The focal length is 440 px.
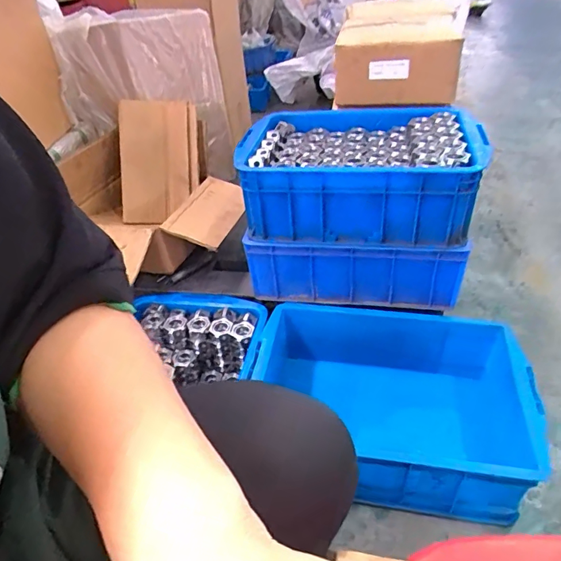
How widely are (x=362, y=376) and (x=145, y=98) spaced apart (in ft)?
2.889

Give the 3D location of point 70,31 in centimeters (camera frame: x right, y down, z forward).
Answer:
(-51.1, -60.8, 107.8)

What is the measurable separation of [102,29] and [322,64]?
1601 mm

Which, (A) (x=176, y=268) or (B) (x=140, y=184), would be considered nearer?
(A) (x=176, y=268)

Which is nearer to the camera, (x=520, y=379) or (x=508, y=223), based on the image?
(x=520, y=379)

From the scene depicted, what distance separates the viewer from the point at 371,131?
914mm

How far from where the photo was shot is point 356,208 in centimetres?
78.1

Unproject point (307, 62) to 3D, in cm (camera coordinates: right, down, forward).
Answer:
(15.7, -128.5, 260.4)

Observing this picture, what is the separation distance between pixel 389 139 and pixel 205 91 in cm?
65.3

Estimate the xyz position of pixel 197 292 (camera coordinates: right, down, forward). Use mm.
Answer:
(-182, 26, 970)

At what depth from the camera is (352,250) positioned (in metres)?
0.800

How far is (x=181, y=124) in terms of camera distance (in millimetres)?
1113

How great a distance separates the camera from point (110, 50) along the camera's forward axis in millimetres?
1098

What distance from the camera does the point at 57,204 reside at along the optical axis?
0.247 metres

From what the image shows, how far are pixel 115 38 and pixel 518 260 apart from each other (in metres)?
1.226

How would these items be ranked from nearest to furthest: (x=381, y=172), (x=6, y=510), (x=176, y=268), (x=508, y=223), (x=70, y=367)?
(x=70, y=367) < (x=6, y=510) < (x=381, y=172) < (x=176, y=268) < (x=508, y=223)

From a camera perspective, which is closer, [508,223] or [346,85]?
[346,85]

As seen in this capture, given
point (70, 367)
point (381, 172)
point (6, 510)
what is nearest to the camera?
point (70, 367)

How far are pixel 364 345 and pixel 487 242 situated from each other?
66.0 centimetres

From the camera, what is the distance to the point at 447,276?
2.644 feet

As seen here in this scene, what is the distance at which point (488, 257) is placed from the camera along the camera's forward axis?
1.286m

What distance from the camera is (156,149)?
112.8 cm

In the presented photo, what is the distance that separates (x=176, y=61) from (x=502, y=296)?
1057 millimetres
